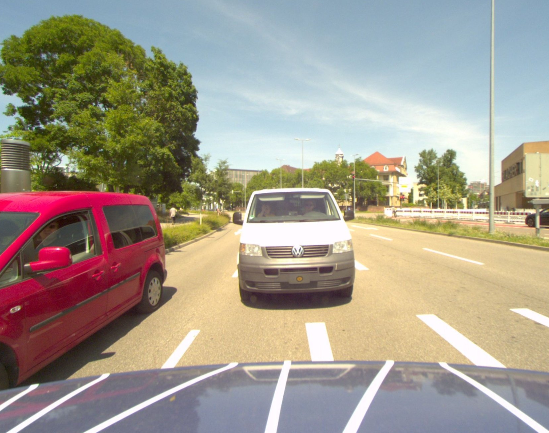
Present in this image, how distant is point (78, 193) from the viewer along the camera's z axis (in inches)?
1400

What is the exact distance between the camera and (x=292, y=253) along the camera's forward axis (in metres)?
5.18

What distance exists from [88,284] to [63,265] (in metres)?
0.31

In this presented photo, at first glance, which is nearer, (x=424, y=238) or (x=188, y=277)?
(x=188, y=277)

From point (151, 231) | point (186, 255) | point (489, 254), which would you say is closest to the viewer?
point (151, 231)

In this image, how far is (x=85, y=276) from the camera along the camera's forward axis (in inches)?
130

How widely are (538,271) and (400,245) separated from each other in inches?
209

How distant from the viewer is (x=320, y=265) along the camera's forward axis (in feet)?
14.3

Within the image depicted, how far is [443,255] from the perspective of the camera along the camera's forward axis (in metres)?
9.55

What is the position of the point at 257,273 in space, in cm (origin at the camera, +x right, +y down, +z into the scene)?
(-23, 81, 432)

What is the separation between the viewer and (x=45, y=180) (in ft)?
110

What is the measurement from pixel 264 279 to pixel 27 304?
100 inches

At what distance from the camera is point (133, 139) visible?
9.20 m

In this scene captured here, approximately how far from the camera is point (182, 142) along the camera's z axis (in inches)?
1185

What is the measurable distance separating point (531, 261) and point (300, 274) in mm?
7844

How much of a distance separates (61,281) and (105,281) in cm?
89

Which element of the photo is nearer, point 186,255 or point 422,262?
point 422,262

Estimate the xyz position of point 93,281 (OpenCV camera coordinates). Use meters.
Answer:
(-1.94, 0.70, 3.37)

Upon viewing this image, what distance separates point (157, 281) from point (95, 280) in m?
1.57

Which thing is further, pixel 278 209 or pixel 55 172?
pixel 55 172

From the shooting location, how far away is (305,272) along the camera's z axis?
4.36 m

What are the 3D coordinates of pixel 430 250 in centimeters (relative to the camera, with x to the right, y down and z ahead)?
(567, 121, 1071)

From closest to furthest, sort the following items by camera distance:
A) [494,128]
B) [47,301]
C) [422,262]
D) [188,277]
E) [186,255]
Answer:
[47,301], [188,277], [422,262], [186,255], [494,128]
